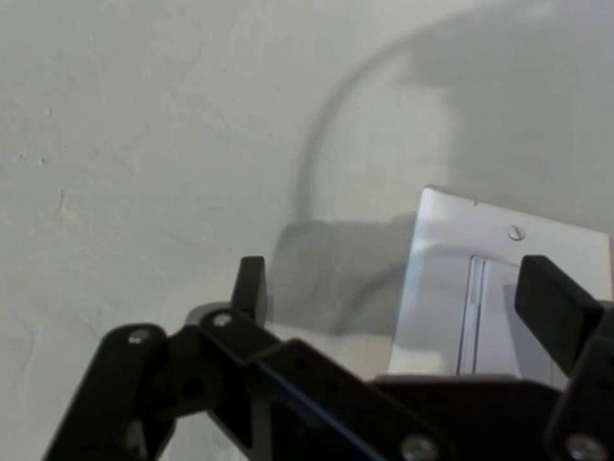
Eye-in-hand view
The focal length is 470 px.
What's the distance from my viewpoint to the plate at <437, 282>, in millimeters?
185 mm, roughly.

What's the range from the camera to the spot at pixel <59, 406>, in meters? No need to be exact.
Close to 0.16 m.

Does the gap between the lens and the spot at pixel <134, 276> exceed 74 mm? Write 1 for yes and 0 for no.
1

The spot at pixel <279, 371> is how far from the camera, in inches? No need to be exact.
Somewhere near 4 in.

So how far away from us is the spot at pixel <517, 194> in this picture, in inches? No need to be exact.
The spot at pixel <517, 194> sits about 8 in away.

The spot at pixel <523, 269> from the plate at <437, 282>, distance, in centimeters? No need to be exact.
Best guess: 3 cm.

